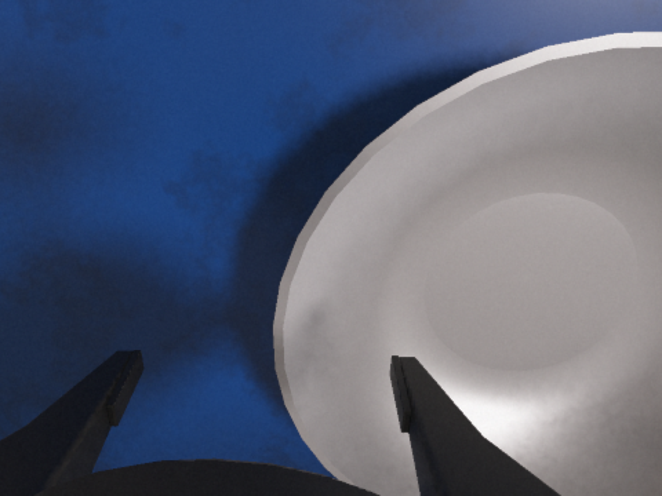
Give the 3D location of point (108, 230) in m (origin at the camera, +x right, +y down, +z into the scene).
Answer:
(-0.082, -0.006, 0.184)

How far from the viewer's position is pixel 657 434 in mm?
194

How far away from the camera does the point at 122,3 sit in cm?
15.1

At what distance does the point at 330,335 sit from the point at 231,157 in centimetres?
7.0

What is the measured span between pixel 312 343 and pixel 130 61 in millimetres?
108

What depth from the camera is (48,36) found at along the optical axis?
0.509 feet

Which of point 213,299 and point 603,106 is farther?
point 213,299

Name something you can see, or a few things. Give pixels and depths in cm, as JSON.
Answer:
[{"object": "bowl", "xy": [542, 273], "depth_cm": 18.5}]

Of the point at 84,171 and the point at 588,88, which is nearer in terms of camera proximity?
the point at 588,88

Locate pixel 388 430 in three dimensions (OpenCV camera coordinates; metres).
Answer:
(0.022, 0.070, 0.195)

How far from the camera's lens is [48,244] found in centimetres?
18.7

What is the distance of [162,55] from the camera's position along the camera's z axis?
0.157 meters

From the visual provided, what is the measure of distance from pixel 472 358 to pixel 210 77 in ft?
0.464

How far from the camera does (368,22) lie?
0.153 m

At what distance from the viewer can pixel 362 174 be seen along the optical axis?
0.440ft

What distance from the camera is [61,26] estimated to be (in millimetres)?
154

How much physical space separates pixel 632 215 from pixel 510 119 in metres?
0.061

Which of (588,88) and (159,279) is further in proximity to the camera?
(159,279)
